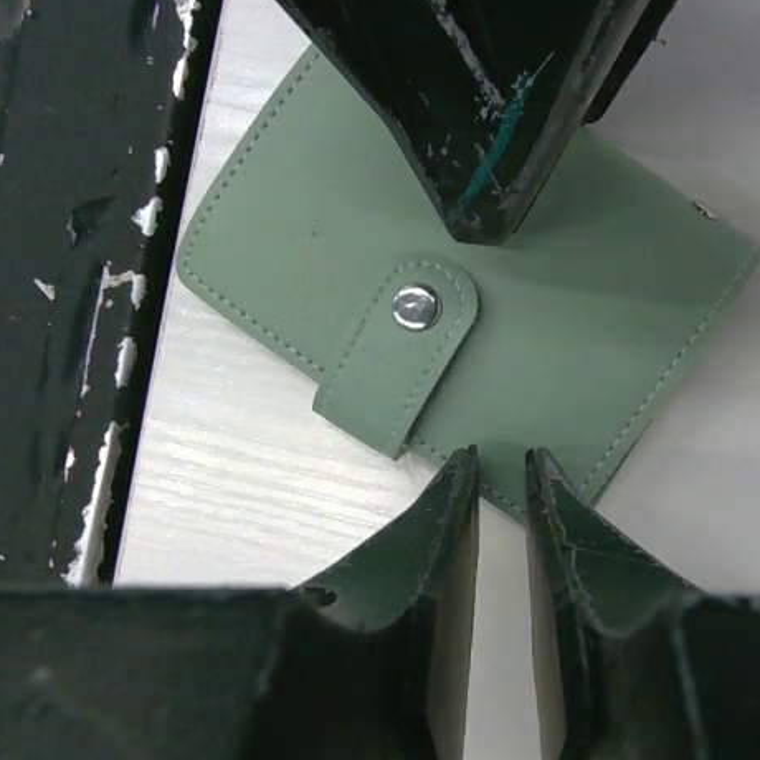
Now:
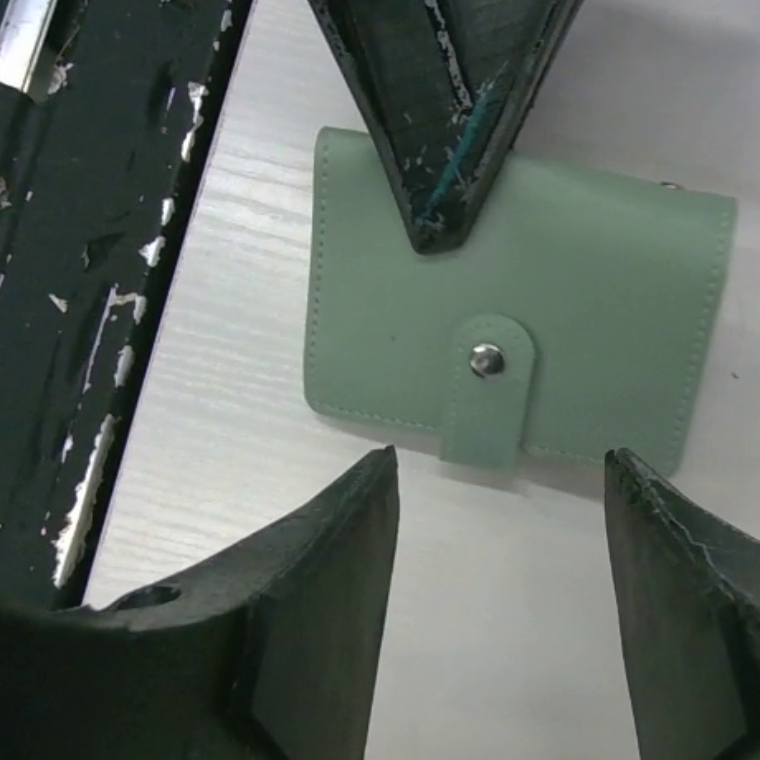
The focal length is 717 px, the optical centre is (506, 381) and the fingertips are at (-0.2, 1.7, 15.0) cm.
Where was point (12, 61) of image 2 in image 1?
out of view
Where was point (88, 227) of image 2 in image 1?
[71, 192]
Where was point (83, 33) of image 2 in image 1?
out of view
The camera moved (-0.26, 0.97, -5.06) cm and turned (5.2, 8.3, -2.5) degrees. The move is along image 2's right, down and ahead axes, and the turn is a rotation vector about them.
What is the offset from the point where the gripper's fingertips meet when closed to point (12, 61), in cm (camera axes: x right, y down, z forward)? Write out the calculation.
In image 1: out of view, so can't triangulate
Depth by eye ≈ 20.3 cm
Right of the camera ≈ -14.2 cm
Down from the camera ≈ -9.2 cm
Offset = (right, down, depth) − fingertips = (-14.2, -9.2, 20.3) − (-0.2, 1.7, 15.0) = (-14.0, -10.9, 5.3) cm
Between the fingers? no
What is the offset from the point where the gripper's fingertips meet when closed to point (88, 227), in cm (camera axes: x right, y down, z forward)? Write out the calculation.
In image 1: (71, 192)
Lens distortion: small
Corrected for the turn = (71, 192) rotated by (-5.2, -8.3, 2.5) degrees = (-65, 222)
Disparity in x = -65 − 88 = -153 px
Pixels from centre = -65 − 506 = -571 px
Depth = (focal length × move right − pixels from centre × move ahead) ÷ disparity = (717 × (-0.26) − (-571) × (-5.06)) ÷ (-153) = (-186.42 − 2889.26) ÷ (-153) = -3075.68 ÷ (-153) = 20.1 cm
Right of the camera ≈ -11.9 cm
Down from the camera ≈ -4.4 cm
Offset = (right, down, depth) − fingertips = (-11.9, -4.4, 20.1) − (-0.2, 1.7, 15.0) = (-11.7, -6.1, 5.1) cm
Between the fingers? no
